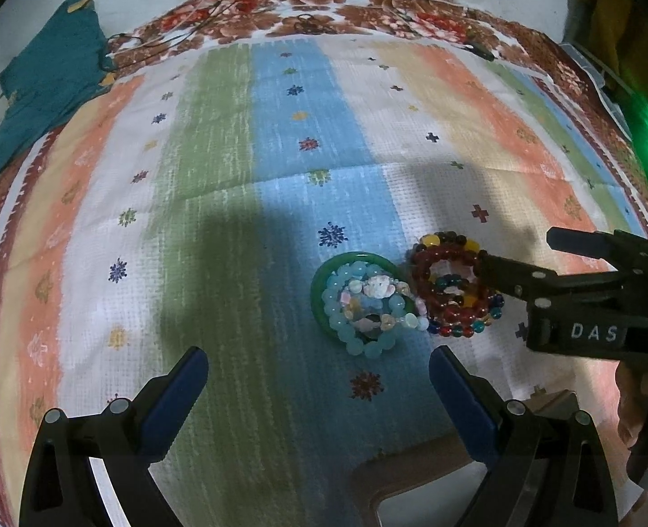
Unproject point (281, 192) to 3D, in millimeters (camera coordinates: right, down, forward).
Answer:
(-37, -62, 233)

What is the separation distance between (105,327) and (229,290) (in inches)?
4.61

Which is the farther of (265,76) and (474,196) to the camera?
(265,76)

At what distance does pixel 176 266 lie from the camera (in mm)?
199

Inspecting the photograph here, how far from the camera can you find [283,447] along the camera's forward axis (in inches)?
5.74

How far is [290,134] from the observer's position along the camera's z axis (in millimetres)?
271

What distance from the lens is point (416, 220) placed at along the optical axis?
8.83 inches

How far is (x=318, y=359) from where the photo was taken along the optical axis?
0.176 m

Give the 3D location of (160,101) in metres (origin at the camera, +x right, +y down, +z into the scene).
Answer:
(-0.240, -0.243, 0.308)

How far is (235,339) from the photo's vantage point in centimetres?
17.7

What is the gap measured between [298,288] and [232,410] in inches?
3.83

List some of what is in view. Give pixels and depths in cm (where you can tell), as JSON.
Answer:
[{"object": "wooden-rimmed tray", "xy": [404, 476], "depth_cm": 9.9}, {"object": "green bangle", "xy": [350, 258]}]

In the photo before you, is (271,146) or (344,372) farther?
(271,146)

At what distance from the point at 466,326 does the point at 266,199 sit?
0.190 meters

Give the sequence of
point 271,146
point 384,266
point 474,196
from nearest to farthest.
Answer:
point 384,266 < point 474,196 < point 271,146

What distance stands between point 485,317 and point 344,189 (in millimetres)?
158

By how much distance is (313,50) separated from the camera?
0.374m

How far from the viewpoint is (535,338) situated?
0.079 meters
